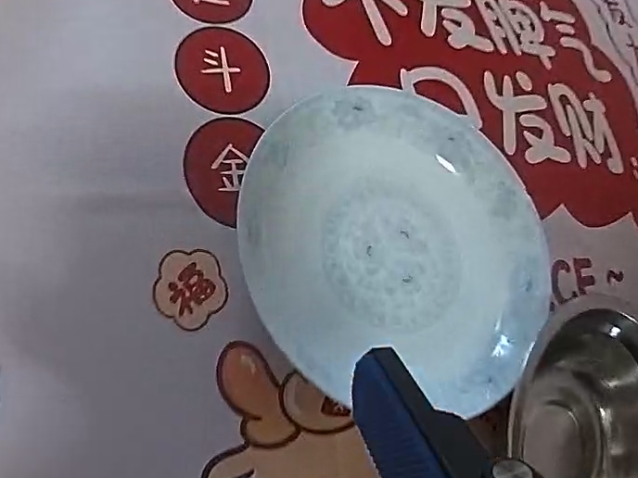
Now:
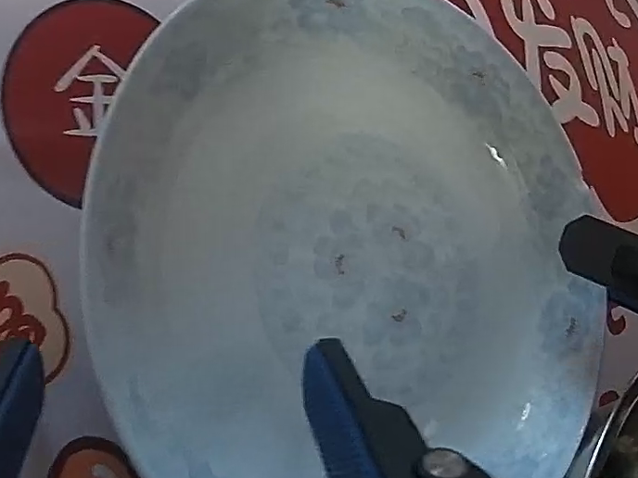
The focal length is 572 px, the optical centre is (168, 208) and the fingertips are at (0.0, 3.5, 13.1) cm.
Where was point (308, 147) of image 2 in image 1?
[345, 188]
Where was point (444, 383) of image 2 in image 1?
[439, 319]
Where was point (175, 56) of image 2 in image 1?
[273, 147]
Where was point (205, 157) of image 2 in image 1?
[291, 197]
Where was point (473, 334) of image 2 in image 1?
[458, 291]
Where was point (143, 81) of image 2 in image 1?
[258, 162]
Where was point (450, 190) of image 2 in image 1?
[434, 208]
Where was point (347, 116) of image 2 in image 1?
[367, 170]
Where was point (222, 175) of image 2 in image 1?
[300, 206]
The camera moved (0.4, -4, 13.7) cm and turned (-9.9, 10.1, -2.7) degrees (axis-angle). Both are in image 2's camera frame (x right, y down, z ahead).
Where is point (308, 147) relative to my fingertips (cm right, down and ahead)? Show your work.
In image 1: (345, 188)
Lens distortion: too large to triangulate
Depth by eye: about 16.2 cm
Right of the camera: about 4.1 cm
Down from the camera: about -1.8 cm
Offset = (right, down, depth) - fingertips = (4.1, -1.8, 16.2) - (0.0, 3.5, 13.1) = (4.1, -5.3, 3.1) cm
Is that point where the fingertips would close? no
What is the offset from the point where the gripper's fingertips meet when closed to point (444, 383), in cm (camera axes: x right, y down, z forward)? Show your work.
In image 1: (439, 319)
Lens distortion: large, but it has little effect on this depth
Corrected for the turn = (439, 319) rotated by (9.9, -10.1, 2.7) degrees = (317, 224)
Parallax in y = 224 - 383 = -159 px
Pixels from centre = 224 - 208 = 16 px
Depth = (focal length * move down - pixels from centre * move ahead) / parallax = (572 * (-4) - 16 * 13.7) / (-159) = (-2288 - 219.2) / (-159) = -2507.2 / (-159) = 15.8 cm
Right of the camera: about 8.7 cm
Down from the camera: about 5.5 cm
Offset = (right, down, depth) - fingertips = (8.7, 5.5, 15.8) - (0.0, 3.5, 13.1) = (8.7, 2.0, 2.7) cm
Is that point where the fingertips would close? no
